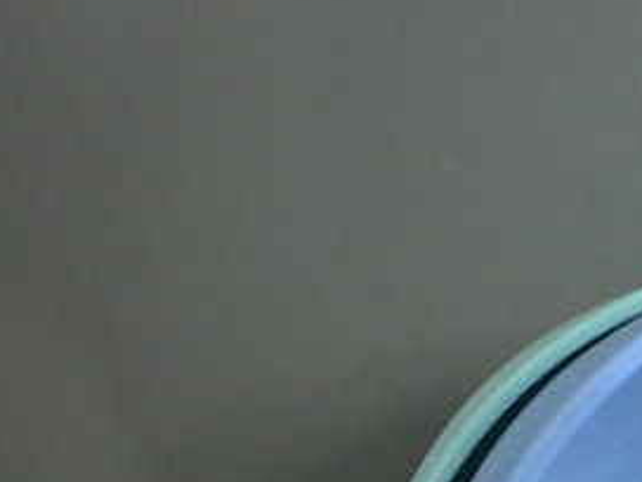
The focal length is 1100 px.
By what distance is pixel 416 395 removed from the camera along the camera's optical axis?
0.243 metres

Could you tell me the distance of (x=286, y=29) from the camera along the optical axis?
0.235m

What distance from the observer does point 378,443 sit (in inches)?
9.59

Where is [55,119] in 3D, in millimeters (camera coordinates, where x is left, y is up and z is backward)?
(56, 26, -232)

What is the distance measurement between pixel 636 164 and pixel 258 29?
0.089m

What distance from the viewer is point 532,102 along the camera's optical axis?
241mm

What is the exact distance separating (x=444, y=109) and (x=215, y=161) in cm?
5.1

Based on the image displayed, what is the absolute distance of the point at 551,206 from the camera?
0.797 ft

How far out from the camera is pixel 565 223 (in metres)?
0.243

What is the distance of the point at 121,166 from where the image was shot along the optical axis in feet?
0.768

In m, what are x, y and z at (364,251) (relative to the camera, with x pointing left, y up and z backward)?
(-0.010, -0.002, -0.240)

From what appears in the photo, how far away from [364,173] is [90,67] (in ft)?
0.206

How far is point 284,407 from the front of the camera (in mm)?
241

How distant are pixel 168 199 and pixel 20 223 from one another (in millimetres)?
32

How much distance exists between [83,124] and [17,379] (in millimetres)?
56

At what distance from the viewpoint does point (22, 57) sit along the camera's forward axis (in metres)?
0.231

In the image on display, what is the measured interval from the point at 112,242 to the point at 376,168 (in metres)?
0.059

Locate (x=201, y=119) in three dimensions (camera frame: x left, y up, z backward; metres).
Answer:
(0.026, 0.026, -0.235)
